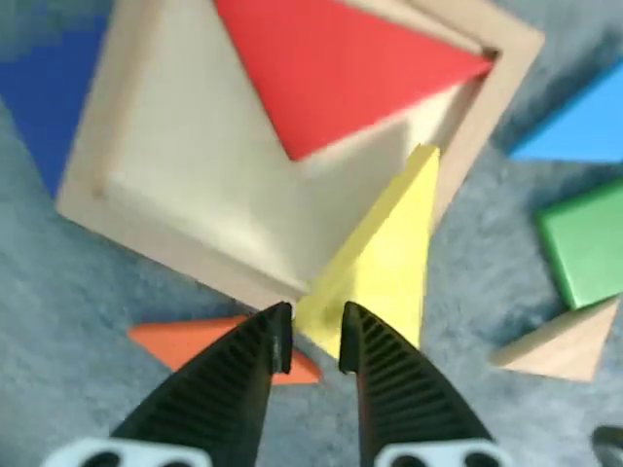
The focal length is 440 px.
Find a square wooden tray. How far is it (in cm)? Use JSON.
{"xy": [195, 166], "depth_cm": 15.4}
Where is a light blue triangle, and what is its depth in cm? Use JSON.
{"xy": [579, 126], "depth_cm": 13.4}
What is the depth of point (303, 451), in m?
0.186
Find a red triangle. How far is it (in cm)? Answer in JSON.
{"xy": [330, 68], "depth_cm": 13.6}
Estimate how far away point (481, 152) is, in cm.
14.7
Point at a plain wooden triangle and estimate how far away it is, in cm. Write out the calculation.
Pixel: (564, 345)
Edge pixels: (551, 321), (569, 380)
Apparent size = sqrt((569 - 551)^2 + (380 - 321)^2) = 62 px
True size ≈ 2.1 cm
Depth = focal length * true size / apparent size = 440 * 2.1 / 62 = 14.9 cm
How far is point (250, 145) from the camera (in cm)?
15.0
